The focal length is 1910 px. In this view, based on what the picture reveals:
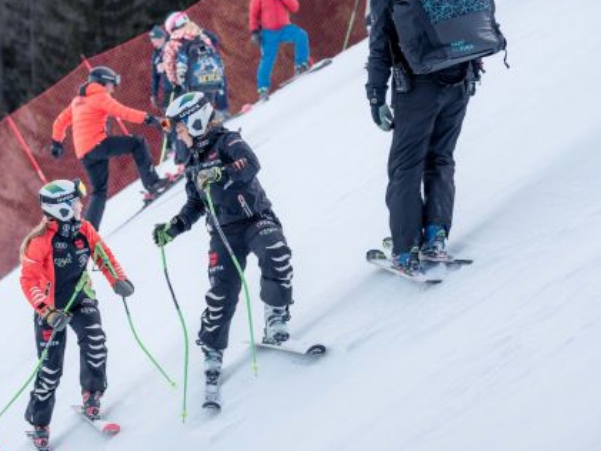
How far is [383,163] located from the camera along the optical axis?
16753 millimetres

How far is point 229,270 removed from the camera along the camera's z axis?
1165 centimetres

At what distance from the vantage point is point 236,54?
101 ft

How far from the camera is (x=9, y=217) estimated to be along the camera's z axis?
3011 centimetres

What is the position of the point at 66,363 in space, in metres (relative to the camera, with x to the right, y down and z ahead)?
(-2.11, 1.24, 17.17)

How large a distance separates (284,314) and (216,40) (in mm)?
12575

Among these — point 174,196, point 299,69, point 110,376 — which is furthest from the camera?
point 299,69

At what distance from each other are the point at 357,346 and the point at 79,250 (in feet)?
9.79

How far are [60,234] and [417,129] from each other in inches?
135

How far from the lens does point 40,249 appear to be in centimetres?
1307

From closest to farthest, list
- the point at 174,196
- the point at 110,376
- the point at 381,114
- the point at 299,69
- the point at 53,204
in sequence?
the point at 381,114 → the point at 53,204 → the point at 110,376 → the point at 174,196 → the point at 299,69

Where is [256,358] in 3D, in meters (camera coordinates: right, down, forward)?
(-0.28, 0.86, 12.30)

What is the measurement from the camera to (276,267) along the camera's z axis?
1133 centimetres

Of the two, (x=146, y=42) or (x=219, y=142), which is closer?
(x=219, y=142)

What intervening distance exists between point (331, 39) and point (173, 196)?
9.53 metres

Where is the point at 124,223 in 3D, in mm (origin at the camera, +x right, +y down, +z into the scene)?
(-2153, -26, 23376)

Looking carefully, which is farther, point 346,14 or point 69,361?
point 346,14

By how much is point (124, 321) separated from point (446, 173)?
6.72 m

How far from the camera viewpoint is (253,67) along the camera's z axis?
1245 inches

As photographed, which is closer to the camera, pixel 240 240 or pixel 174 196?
pixel 240 240

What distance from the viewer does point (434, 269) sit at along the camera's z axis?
37.7 feet

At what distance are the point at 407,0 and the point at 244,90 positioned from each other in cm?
2139

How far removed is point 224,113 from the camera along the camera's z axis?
25.0 meters
